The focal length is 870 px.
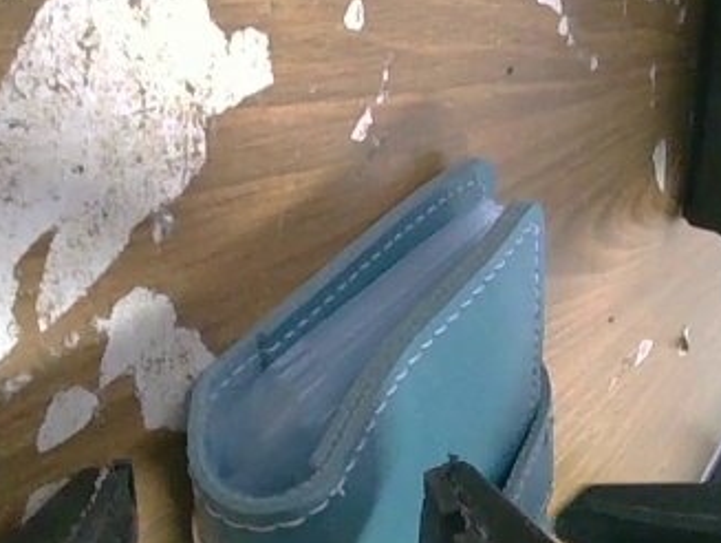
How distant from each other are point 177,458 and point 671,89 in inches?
8.07

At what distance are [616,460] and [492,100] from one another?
0.632 ft

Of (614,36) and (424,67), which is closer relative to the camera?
(424,67)

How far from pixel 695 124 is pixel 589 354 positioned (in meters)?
0.091

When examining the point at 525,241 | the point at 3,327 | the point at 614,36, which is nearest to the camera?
the point at 3,327

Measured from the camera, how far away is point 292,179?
112 millimetres

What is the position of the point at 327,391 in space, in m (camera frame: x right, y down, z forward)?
(-0.004, 0.015, 0.108)

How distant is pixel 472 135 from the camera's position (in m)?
0.154

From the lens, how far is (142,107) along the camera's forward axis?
8.7cm

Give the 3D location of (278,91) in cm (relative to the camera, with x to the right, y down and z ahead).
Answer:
(-1.0, -2.2, 10.5)

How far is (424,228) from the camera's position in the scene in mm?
135

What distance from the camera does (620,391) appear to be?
0.961 feet

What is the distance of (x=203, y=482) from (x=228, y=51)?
48 mm

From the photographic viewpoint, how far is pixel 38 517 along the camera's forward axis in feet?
0.257

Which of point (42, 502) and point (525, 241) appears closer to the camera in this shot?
point (42, 502)

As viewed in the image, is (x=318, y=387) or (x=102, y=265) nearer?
(x=102, y=265)

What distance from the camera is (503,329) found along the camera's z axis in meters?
0.130

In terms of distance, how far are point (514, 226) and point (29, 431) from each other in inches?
2.92

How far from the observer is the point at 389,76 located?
0.413 feet

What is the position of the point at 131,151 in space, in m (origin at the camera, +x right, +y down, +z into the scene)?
(-0.024, -0.012, 0.087)

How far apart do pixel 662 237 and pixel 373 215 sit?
0.188 m

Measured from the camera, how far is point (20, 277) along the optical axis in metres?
0.079

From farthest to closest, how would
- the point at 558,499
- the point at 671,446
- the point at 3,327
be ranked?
the point at 671,446 > the point at 558,499 > the point at 3,327
